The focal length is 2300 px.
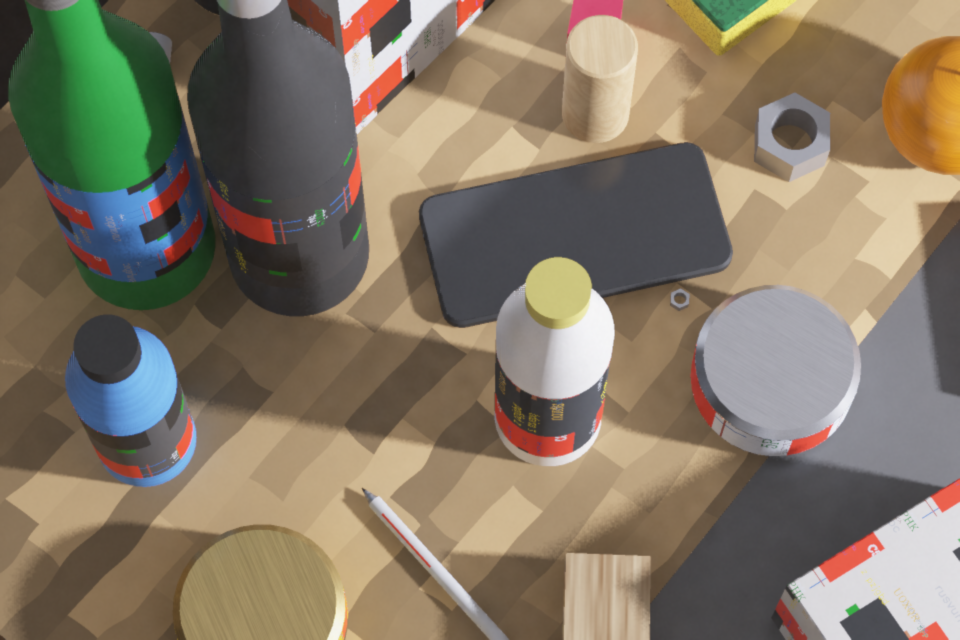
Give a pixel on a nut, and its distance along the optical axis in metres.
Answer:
(675,304), 1.219 metres

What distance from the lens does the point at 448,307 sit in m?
1.215

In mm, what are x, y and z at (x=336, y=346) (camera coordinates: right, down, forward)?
(-76, 14, 1216)

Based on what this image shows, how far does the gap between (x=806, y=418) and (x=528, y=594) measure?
0.547ft

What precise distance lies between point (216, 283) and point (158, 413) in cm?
14.0

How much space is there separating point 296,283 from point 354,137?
0.114 m

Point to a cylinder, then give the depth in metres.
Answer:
(599, 78), 1.186 metres

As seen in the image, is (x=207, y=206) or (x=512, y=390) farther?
(x=207, y=206)

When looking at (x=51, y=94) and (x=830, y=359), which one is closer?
(x=51, y=94)

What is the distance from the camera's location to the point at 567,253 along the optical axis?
122.6 cm

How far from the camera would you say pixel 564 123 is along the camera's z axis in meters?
1.261

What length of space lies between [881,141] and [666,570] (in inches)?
10.72

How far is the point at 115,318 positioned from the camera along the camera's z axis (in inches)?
42.21

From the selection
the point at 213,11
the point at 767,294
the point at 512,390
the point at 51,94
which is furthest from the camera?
the point at 213,11

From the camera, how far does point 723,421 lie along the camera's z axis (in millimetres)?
1171

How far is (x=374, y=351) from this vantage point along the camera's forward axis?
3.985 ft

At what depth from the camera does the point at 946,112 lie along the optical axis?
119.5 centimetres

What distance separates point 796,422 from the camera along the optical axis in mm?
1163

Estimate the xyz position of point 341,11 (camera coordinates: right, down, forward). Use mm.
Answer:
(-68, -152, 1130)
